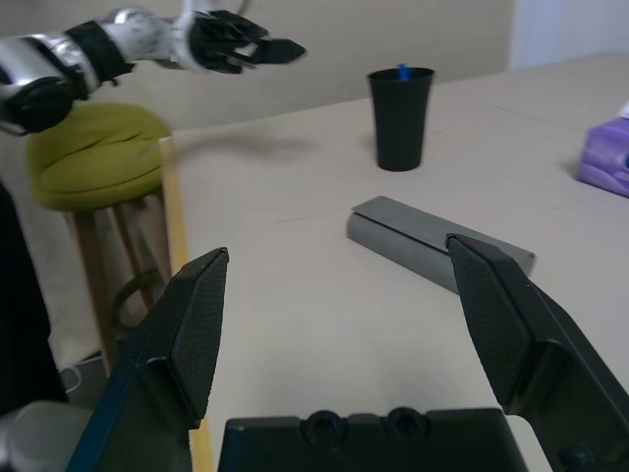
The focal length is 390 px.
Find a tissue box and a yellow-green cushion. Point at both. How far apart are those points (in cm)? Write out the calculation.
Tissue box: at (603, 169), depth ≈ 41.0 cm
Yellow-green cushion: at (96, 161), depth ≈ 85.3 cm
Difference in the image plane ≈ 79.3 cm
Depth difference = 85.3 − 41.0 = 44.3 cm
Distance = √(difference in the image plane² + depth difference²) = √(79.3² + 44.3²) = 90.8 cm
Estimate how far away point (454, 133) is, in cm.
61.8
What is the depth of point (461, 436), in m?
0.06
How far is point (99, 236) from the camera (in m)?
1.01
